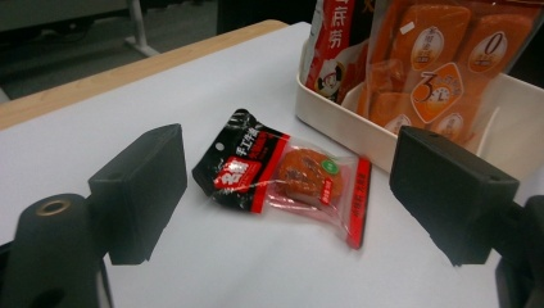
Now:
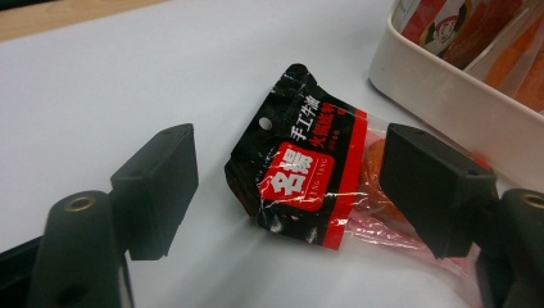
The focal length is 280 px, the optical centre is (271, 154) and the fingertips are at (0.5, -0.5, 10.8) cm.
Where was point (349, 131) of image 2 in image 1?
[273, 148]
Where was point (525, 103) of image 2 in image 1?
[375, 122]
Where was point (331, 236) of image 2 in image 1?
[255, 205]
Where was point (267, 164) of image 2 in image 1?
[219, 169]
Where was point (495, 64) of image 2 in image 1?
[360, 100]
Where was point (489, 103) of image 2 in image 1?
[358, 123]
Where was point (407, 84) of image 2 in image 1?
[315, 115]
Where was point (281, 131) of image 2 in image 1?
[230, 150]
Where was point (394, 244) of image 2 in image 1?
[294, 208]
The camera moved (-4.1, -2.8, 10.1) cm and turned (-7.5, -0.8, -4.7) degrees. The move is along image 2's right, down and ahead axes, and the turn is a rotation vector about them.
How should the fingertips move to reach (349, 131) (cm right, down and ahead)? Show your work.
Match in image 1: (273, 148)
Lens distortion: small
With the camera's turn undone = (273, 148) rotated by (7.5, 0.8, 4.7) degrees = (279, 111)
Shift in x = 279 - 349 = -70 px
Pixels from centre = 279 - 271 = 8 px
Depth = (focal length × move right - pixels from centre × move ahead) / shift = (280 × (-4.1) - 8 × 10.1) / (-70) = (-1148 - 80.8) / (-70) = -1228.8 / (-70) = 17.6 cm
Right of the camera = (x - centre x) × depth / focal length = (349 - 271) × 17.6 / 280 = 4.9 cm
Down from the camera = (y - centre y) × depth / focal length = (131 - 154) × 17.6 / 280 = -1.4 cm
From the fingertips = (right, down, depth) - fingertips = (4.9, -1.4, 17.6) - (0.5, -0.5, 10.8) = (4.4, -0.9, 6.8) cm
Is that point where the fingertips would close? no
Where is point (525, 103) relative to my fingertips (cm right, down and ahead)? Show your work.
Match in image 1: (375, 122)
Lens distortion: small
With the camera's turn undone = (375, 122) rotated by (7.5, 0.8, 4.7) degrees = (386, 93)
Shift in x = 386 - 525 = -139 px
Pixels from centre = 386 - 271 = 115 px
Depth = (focal length × move right - pixels from centre × move ahead) / shift = (280 × (-4.1) - 115 × 10.1) / (-139) = (-1148 - 1161.5) / (-139) = -2309.5 / (-139) = 16.6 cm
Right of the camera ≈ 15.2 cm
Down from the camera ≈ -3.1 cm
From the fingertips = (right, down, depth) - fingertips = (15.2, -3.1, 16.6) - (0.5, -0.5, 10.8) = (14.7, -2.6, 5.8) cm
Is that point where the fingertips would close? no
